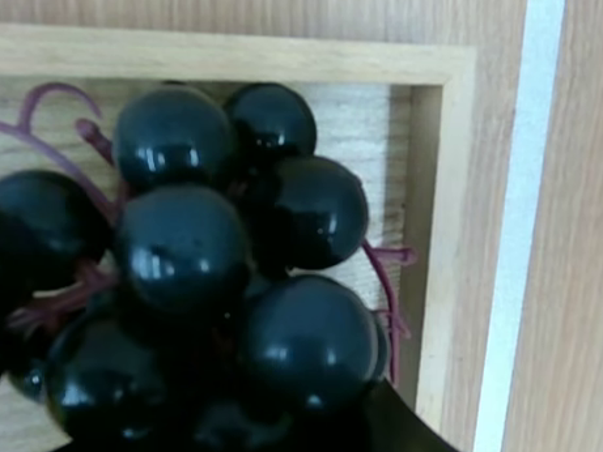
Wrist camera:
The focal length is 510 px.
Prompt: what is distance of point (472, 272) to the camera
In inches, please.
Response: Point (472, 272) sits about 6.0in away.

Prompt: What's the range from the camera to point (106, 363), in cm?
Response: Point (106, 363) sits about 7.9cm away.

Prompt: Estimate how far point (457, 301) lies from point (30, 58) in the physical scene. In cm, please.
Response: I'd say 12.5cm.

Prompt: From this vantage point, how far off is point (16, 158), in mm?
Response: Roughly 108mm.

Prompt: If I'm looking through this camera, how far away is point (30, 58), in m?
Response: Close to 0.090m.

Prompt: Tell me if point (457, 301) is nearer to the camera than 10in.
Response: Yep

